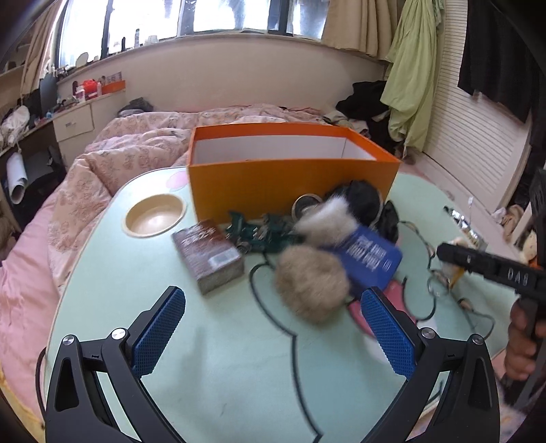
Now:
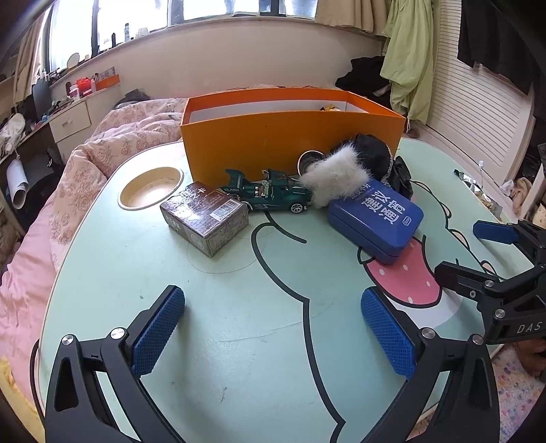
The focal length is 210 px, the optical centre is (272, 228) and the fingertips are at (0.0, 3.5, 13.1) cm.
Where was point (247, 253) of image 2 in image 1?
[245, 291]
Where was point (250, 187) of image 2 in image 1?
[249, 229]
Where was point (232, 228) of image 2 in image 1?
[226, 275]
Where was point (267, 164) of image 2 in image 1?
[266, 205]
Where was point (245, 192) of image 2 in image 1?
[245, 233]
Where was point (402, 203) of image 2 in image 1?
[384, 248]
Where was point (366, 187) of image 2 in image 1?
[354, 235]
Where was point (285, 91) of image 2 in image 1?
[288, 127]
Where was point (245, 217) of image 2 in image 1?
[240, 267]
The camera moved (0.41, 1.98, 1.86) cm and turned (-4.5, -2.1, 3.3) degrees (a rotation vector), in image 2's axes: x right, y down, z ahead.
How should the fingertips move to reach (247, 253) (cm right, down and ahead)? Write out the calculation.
Same point in image 1: (245, 291)
Lens distortion: too large to triangulate
Depth ≈ 13.8 cm
Right of the camera = (x - centre x) × depth / focal length = (247 - 272) × 13.8 / 210 = -1.6 cm
Down from the camera = (y - centre y) × depth / focal length = (253 - 228) × 13.8 / 210 = 1.6 cm
From the fingertips = (right, down, depth) - fingertips = (-1.6, 1.6, 13.8) - (0.0, 3.5, 13.1) = (-1.6, -1.9, 0.7) cm
Between the fingers? maybe
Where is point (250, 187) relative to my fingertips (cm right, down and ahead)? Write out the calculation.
Same point in image 1: (249, 229)
Lens distortion: small
With the camera's turn undone = (249, 229) rotated by (4.5, 2.1, -3.3) degrees = (256, 214)
Parallax in y = 214 - 187 = 27 px
Pixels from centre = 214 - 228 = -14 px
Depth = (focal length × move down - pixels from centre × move ahead) / parallax = (210 × 1.98 - (-14) × 1.86) / 27 = (415.8 - (-26.04)) / 27 = 441.84 / 27 = 16.4 cm
Right of the camera = (x - centre x) × depth / focal length = (250 - 272) × 16.4 / 210 = -1.7 cm
Down from the camera = (y - centre y) × depth / focal length = (187 - 228) × 16.4 / 210 = -3.2 cm
From the fingertips = (right, down, depth) - fingertips = (-1.7, -3.2, 16.4) - (0.0, 3.5, 13.1) = (-1.7, -6.7, 3.3) cm
Between the fingers? no
